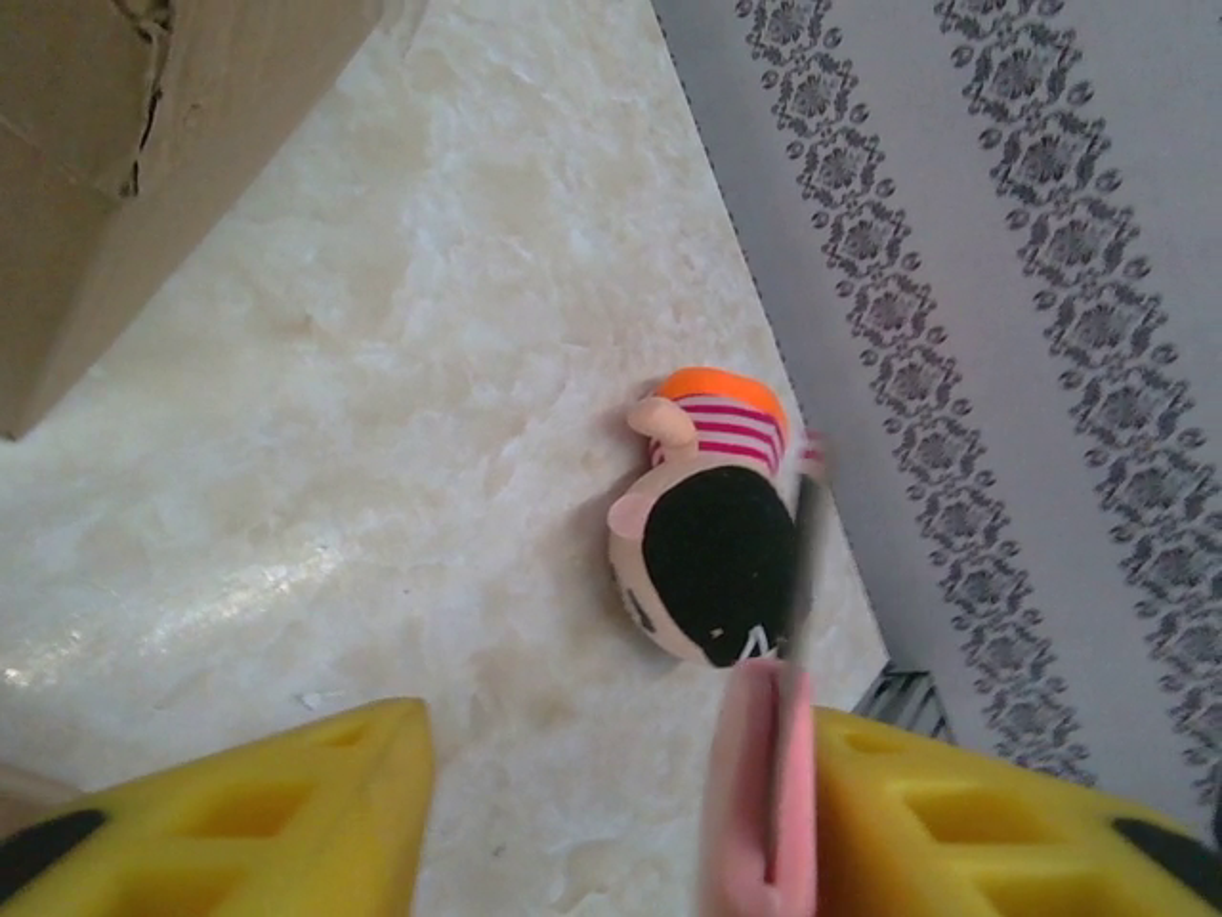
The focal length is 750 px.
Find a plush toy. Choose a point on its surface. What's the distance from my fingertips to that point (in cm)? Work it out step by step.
Where the fingertips would meet: at (604, 739), depth ≈ 9.4 cm
Plush toy: at (701, 530), depth ≈ 36.9 cm
Forward = object depth − fingertip depth = 36.9 − 9.4 = 27.5 cm
Right of the fingertips ≈ 5.0 cm
Down from the fingertips ≈ -0.2 cm
Total distance = √(forward² + right² + down²) = √(27.5² + 5.0² + (-0.2)²) = 28.0 cm
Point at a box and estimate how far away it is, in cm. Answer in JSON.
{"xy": [146, 109], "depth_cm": 10.5}
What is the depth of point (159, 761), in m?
0.250
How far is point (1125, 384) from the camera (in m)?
0.510
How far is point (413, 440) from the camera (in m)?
0.347
